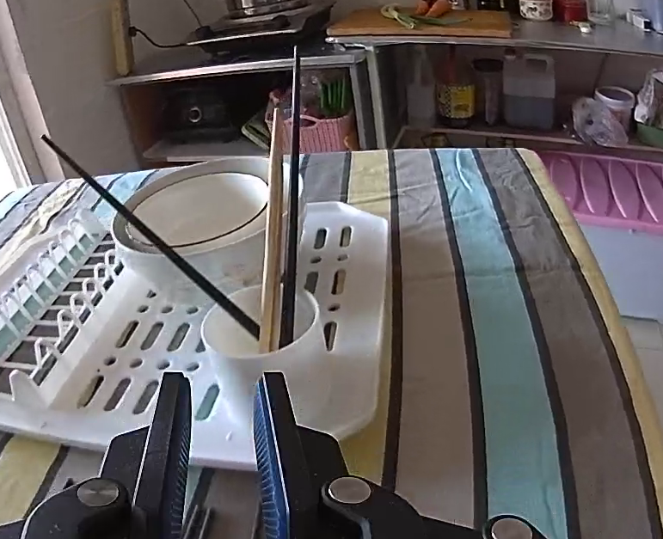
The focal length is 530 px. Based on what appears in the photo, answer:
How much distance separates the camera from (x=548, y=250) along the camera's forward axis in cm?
43.6

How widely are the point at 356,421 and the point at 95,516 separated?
9.13 inches

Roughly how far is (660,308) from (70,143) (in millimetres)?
1667

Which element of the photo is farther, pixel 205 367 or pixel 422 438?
pixel 205 367

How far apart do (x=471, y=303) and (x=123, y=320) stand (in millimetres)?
276

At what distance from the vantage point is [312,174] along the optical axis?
599mm

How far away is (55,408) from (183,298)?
4.90 inches

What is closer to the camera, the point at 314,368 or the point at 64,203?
the point at 314,368

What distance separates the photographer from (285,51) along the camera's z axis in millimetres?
1236

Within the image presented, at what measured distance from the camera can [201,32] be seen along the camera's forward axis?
125.0cm

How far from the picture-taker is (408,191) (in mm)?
546

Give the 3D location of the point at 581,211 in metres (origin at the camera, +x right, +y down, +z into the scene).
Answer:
(0.624, -0.136, 1.198)

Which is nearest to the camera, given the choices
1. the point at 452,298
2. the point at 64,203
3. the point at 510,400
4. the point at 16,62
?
the point at 510,400

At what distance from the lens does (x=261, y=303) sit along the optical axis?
0.317m

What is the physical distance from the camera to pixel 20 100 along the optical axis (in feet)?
3.762

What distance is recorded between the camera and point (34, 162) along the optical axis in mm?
1242

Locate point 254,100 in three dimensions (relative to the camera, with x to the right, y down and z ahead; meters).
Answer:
(-0.211, -0.493, 1.479)
